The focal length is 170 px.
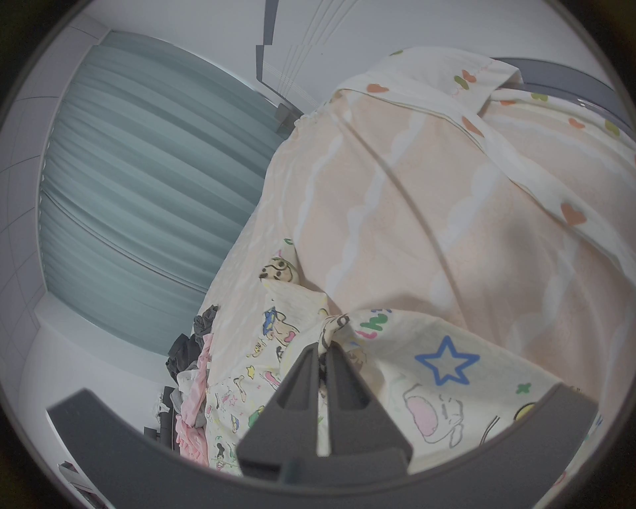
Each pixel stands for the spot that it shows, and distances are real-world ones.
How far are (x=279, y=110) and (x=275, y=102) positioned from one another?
0.320 feet

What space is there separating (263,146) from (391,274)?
4.755ft

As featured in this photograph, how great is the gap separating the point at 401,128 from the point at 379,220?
9.2cm

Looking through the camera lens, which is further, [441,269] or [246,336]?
[246,336]

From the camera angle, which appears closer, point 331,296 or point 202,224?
point 331,296

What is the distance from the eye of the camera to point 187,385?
15.59 inches

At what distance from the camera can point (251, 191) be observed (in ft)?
4.236

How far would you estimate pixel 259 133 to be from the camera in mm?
1114

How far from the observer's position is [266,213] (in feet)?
1.577

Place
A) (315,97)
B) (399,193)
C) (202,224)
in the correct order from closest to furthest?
1. (399,193)
2. (315,97)
3. (202,224)

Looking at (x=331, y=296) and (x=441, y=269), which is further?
(x=331, y=296)

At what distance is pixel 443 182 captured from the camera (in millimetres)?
101

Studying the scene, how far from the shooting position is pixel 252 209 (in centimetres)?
135.4

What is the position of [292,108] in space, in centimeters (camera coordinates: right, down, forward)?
(-15.4, -90.1, 85.4)

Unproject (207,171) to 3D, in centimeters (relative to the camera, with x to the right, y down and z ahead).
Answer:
(-83.2, -63.2, 108.7)

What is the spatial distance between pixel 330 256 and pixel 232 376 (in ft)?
1.136

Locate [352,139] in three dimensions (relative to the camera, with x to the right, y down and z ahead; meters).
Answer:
(0.033, -0.111, 0.143)

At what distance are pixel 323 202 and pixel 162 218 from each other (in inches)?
62.35

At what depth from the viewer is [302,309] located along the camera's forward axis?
0.538 ft

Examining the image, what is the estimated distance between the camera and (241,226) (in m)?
1.381

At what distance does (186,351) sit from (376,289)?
0.827 m

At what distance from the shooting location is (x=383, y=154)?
13.3 cm

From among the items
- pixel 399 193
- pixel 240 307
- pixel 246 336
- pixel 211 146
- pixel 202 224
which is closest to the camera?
pixel 399 193
